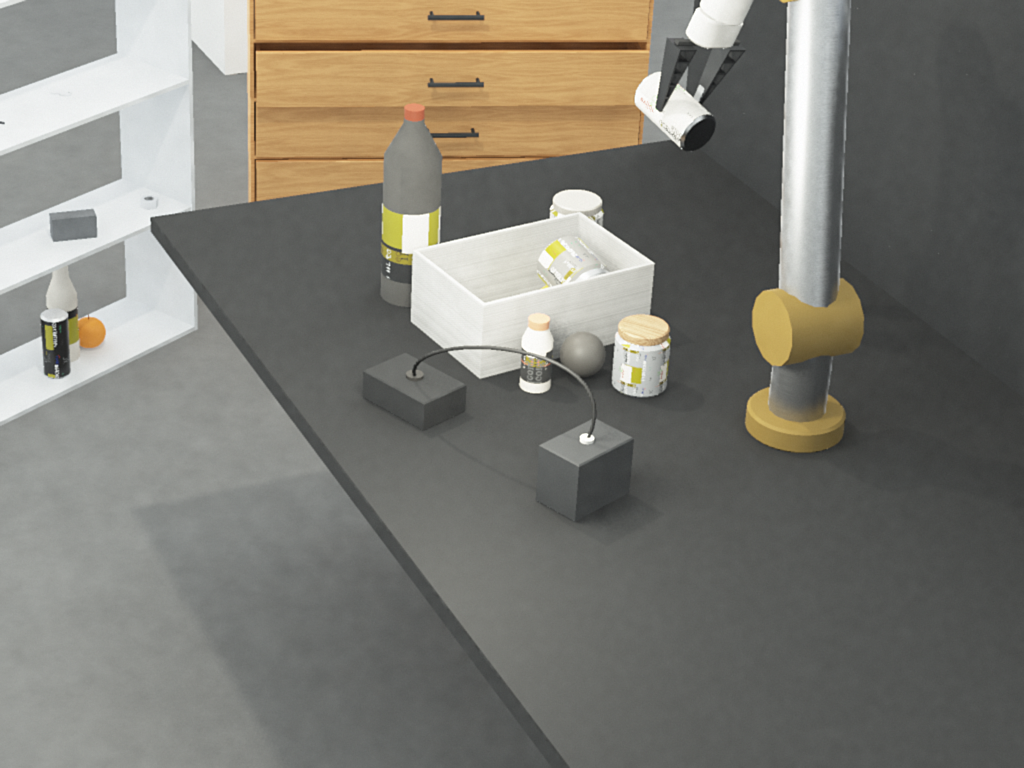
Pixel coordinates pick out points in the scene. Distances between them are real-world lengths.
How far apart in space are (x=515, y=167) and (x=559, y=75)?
84.9 centimetres

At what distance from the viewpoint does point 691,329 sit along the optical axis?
343.4cm

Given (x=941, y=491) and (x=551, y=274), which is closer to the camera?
(x=941, y=491)

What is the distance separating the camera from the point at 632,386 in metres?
3.227

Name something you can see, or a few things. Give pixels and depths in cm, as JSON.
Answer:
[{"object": "ball", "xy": [583, 353], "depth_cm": 324.4}, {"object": "can", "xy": [676, 114], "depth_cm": 330.6}]

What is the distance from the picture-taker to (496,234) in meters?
3.422

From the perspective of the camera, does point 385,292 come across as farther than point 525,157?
No

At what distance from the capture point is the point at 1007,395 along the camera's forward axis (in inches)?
130.02

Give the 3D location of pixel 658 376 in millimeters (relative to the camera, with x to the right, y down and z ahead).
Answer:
(210, -11, 3226)

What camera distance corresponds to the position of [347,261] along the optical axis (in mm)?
3578

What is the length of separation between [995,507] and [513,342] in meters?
0.729

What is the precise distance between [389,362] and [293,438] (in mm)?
1135

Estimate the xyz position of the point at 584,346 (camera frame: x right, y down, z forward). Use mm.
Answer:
(105, -54, 3246)

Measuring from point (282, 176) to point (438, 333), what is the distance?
1553 millimetres

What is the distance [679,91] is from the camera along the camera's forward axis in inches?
131.15

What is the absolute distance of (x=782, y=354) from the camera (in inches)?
120.67

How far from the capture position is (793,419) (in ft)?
10.279

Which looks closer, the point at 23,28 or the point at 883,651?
the point at 883,651
